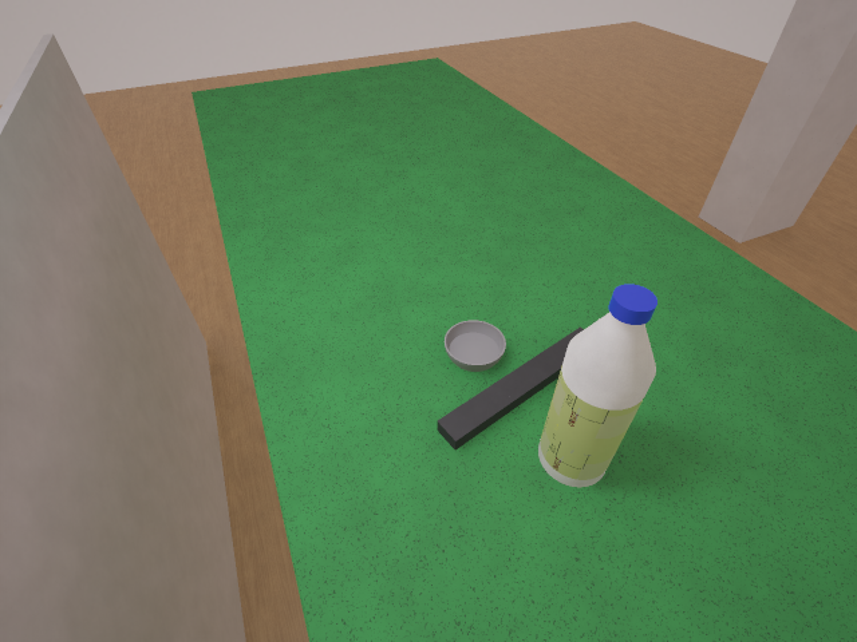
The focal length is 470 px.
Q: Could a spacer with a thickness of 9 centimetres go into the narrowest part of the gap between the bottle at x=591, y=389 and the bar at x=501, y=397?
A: no
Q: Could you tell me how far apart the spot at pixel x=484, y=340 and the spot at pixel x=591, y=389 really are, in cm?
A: 24 centimetres
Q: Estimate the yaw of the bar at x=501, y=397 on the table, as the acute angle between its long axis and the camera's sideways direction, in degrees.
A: 37°
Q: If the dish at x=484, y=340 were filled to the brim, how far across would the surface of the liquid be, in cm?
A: 7 centimetres
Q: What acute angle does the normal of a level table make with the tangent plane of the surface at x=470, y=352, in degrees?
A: 90°
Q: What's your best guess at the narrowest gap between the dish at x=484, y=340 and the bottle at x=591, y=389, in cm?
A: 10 centimetres
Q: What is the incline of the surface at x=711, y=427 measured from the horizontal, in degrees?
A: 0°
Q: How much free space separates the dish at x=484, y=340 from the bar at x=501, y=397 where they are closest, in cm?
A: 2 centimetres
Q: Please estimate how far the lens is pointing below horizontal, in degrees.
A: 44°
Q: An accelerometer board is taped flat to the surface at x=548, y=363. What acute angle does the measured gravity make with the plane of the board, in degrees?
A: 90°
